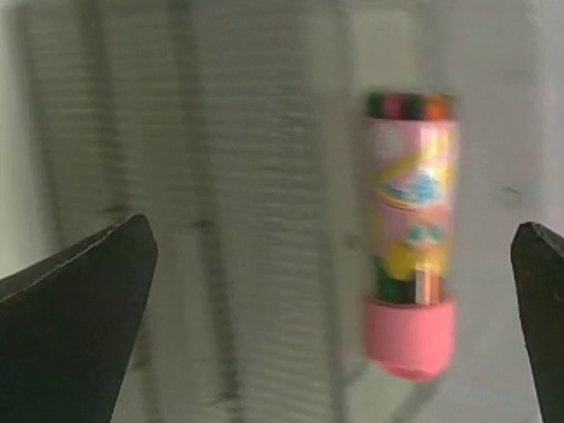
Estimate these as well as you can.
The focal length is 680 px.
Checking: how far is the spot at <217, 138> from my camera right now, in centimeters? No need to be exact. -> 26 cm
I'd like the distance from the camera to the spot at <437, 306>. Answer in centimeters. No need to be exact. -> 27 cm
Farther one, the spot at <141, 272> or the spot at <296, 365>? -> The spot at <296, 365>
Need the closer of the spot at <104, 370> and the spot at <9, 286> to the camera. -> The spot at <9, 286>
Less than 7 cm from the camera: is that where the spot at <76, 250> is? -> No
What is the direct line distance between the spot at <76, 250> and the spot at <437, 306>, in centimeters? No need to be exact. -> 17 cm
